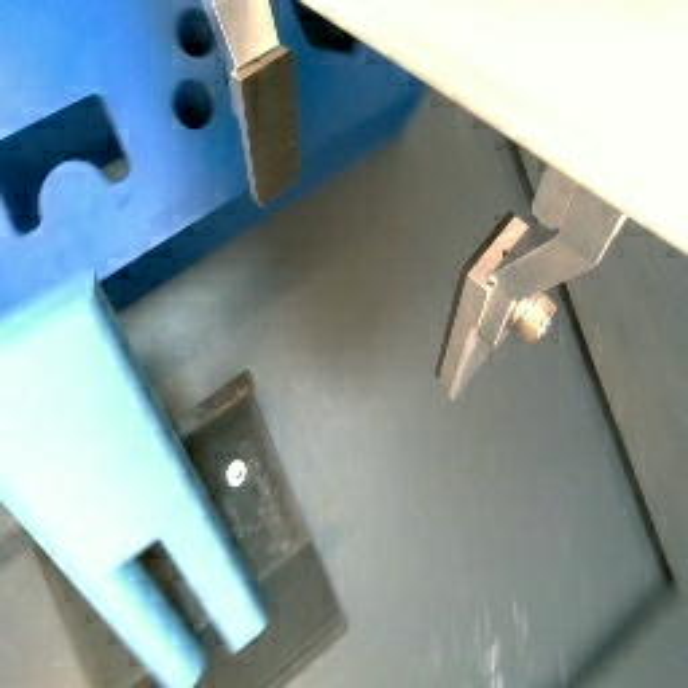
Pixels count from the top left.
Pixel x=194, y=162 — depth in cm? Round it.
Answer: 19 centimetres, roughly.
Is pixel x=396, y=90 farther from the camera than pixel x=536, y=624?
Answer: no
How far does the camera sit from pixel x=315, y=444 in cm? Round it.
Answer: 24 centimetres, roughly.
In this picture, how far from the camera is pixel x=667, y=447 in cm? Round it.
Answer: 27 centimetres or so.
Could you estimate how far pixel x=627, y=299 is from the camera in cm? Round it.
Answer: I'd say 26 centimetres.
